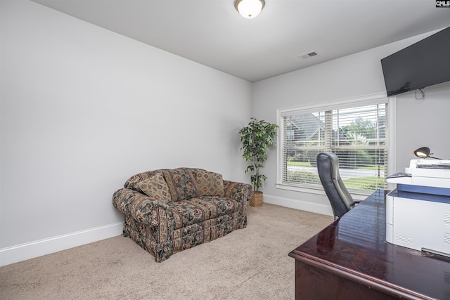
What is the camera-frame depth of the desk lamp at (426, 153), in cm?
208.0
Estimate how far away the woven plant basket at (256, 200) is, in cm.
430.1
